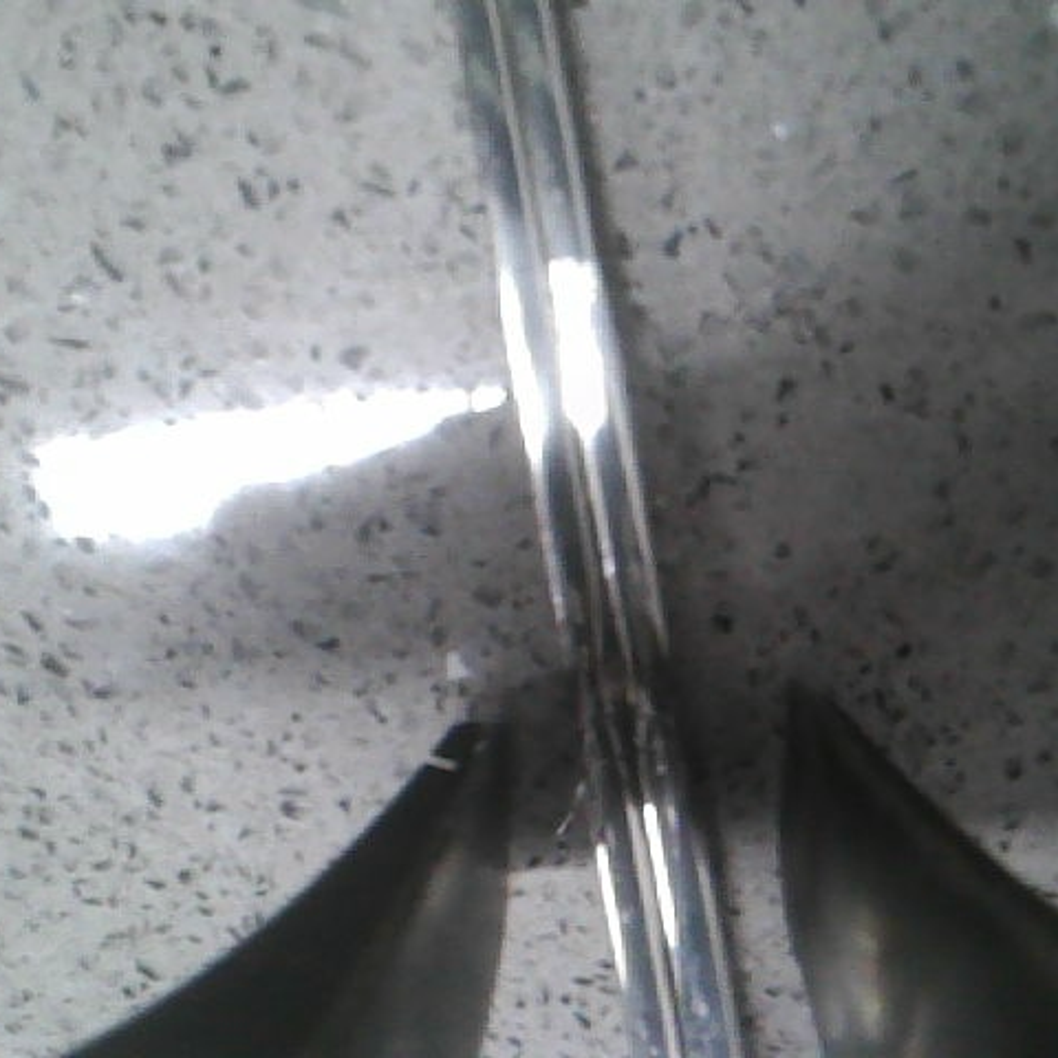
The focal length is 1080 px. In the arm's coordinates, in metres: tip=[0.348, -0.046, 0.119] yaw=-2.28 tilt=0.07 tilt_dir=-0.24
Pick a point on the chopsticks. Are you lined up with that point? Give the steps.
Chopsticks: pixel (598, 554)
Spot straight below the gripper: (661, 761)
Error right in the picture ≈ -0.006 m
Error up in the picture ≈ 0.025 m
Picture right, in the arm's axes = (cos(yaw), sin(yaw)) = (cos(-2.28), sin(-2.28)) = (-0.651, -0.759)
Picture up, in the arm's axes = (-sin(yaw), cos(yaw)) = (0.759, -0.651)
Move = error right × picture right + error up × picture up = -0.006 × (-0.651, -0.759) + 0.025 × (0.759, -0.651) = (0.023, -0.012) m
Target = tip + move = (0.348, -0.046) + (0.023, -0.012) = (0.371, -0.058) m
Distance to move = √(0.023² + (-0.012)²) = 0.026 m
Lined up (within 0.02 m)? 0.026 ≥ 0.02, so no
